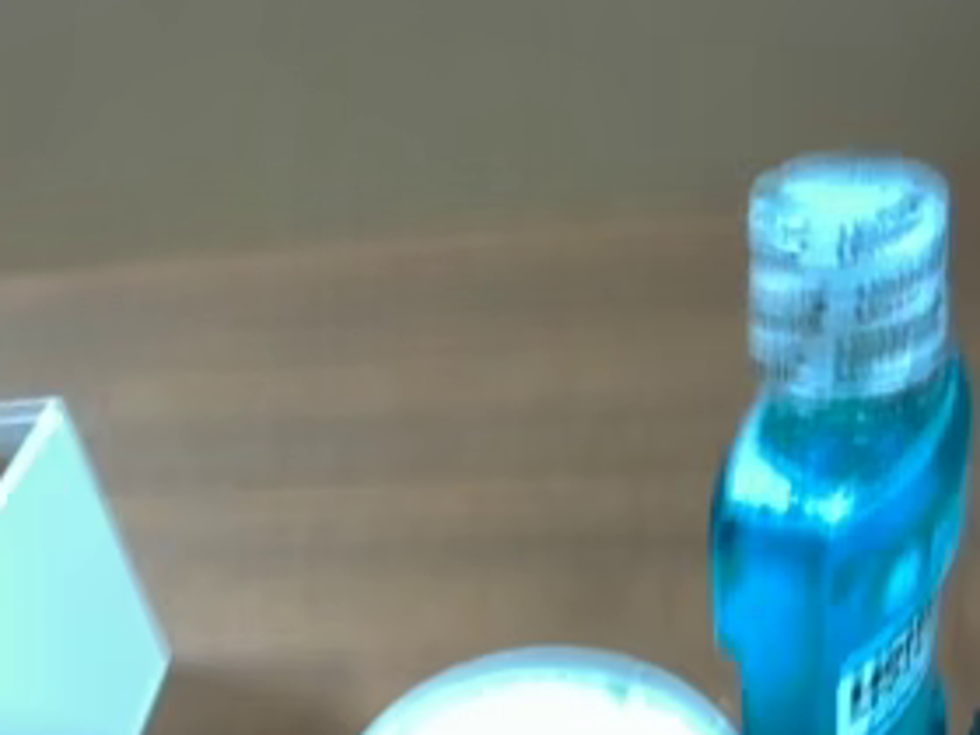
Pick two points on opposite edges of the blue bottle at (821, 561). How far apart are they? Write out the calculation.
Physical span ≈ 4.1 cm
Edges: (711, 554), (941, 570)
Span in the image = sqrt((941 - 711)^2 + (570 - 554)^2) = 231 px
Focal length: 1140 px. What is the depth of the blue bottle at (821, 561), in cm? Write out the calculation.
Distance from the camera = focal length * physical span / span in the image = 1140 * 4.1 / 231 = 20.2 cm
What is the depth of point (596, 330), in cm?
51.4
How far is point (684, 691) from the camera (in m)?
0.32
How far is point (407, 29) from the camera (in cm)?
58.1
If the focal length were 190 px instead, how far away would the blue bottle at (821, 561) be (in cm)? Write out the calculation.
Distance from the camera = focal length * physical span / span in the image = 190 * 4.1 / 231 = 3.4 cm
